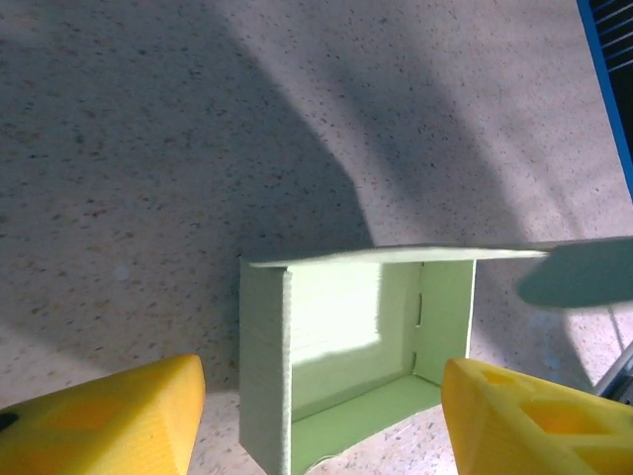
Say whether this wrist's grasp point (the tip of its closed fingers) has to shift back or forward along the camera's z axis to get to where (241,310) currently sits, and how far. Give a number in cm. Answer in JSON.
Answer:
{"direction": "forward", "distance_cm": 10.3}

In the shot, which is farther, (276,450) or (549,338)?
(549,338)

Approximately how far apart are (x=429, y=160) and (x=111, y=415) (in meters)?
0.312

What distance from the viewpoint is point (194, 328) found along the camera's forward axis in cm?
21.3

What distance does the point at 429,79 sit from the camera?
34.5cm

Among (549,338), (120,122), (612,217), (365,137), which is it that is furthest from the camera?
(612,217)

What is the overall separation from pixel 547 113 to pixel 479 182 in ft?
0.569

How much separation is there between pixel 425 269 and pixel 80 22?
0.260 m

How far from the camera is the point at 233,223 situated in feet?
0.764

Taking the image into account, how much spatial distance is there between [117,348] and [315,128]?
0.185m

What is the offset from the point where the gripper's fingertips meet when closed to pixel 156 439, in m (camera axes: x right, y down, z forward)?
(-0.031, 0.003, -0.023)

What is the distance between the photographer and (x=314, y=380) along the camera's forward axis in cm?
24.1

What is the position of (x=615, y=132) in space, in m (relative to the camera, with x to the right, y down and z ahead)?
(0.442, -0.155, 0.562)

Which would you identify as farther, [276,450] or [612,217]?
[612,217]

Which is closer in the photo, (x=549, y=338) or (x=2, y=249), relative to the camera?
(x=2, y=249)

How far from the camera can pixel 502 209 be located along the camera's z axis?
379 mm

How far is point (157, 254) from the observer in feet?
0.683

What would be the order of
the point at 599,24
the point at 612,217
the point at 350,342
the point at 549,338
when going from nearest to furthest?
1. the point at 350,342
2. the point at 549,338
3. the point at 612,217
4. the point at 599,24

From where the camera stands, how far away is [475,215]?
355 mm

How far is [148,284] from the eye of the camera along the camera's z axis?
0.204m

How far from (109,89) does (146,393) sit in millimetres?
190

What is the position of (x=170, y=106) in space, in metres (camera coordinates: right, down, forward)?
(-0.084, -0.075, 0.221)

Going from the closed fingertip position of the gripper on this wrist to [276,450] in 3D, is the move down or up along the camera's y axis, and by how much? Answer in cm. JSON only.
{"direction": "down", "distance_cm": 6.2}

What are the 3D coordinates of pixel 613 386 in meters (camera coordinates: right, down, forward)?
(0.348, 0.175, 0.447)

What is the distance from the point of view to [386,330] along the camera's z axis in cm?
27.3

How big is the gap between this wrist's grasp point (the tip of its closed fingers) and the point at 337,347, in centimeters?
16.3

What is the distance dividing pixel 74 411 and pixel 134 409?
1.3cm
